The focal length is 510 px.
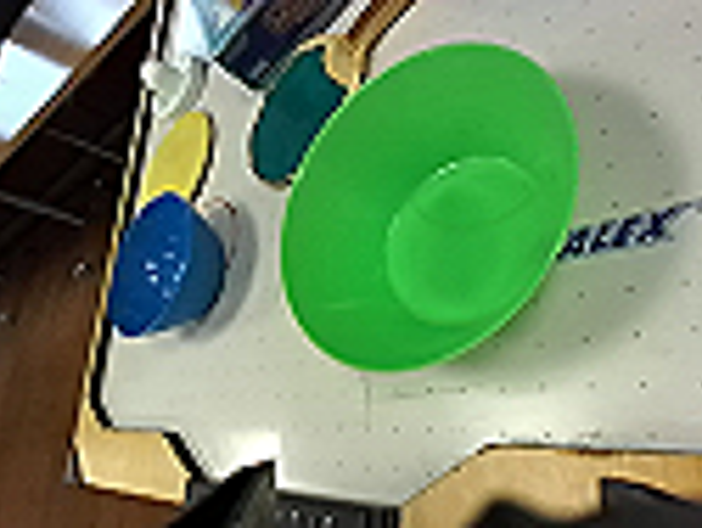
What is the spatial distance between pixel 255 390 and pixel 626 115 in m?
0.36

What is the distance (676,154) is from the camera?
0.28 m

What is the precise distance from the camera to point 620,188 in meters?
0.29

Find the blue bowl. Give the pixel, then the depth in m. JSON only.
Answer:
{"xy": [160, 266], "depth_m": 0.585}

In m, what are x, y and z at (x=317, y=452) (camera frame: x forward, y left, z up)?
(0.390, 0.026, -0.145)

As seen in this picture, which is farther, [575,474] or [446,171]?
[446,171]

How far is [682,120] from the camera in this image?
0.28 meters

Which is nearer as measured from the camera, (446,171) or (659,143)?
(659,143)

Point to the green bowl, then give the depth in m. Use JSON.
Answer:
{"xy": [435, 233], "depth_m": 0.370}

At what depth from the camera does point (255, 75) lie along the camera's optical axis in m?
0.56

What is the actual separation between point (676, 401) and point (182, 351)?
1.535ft

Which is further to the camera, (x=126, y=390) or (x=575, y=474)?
(x=126, y=390)

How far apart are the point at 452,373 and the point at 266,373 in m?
0.19

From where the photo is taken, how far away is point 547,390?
0.944 ft

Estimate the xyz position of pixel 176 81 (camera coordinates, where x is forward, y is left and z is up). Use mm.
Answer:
(715, 244, 257)

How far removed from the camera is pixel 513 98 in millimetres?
299

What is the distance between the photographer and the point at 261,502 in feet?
0.34

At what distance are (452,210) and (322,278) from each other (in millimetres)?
105

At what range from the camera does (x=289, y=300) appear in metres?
0.34
